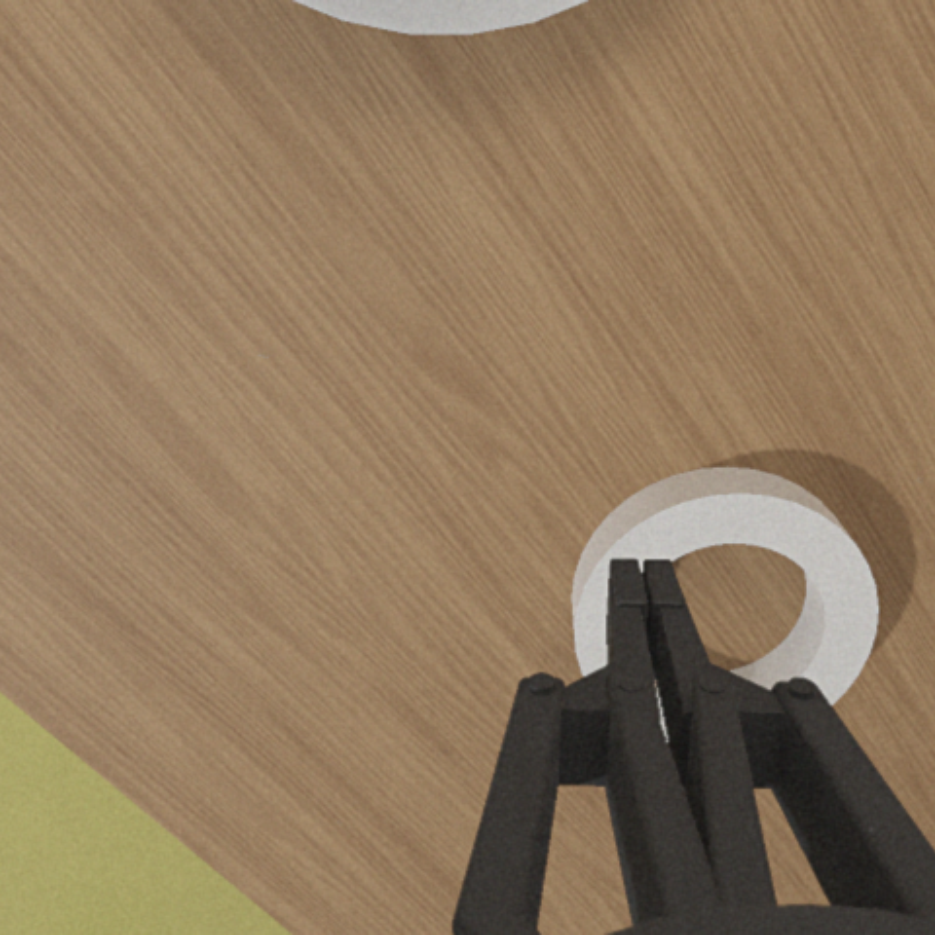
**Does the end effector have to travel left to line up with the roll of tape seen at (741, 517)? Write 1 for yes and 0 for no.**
0

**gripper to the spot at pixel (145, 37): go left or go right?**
left

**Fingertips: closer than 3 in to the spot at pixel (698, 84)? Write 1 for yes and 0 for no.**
0

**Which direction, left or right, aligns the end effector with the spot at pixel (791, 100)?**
right

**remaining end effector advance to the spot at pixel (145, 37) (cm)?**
~13 cm

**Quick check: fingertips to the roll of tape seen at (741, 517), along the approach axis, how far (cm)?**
~11 cm

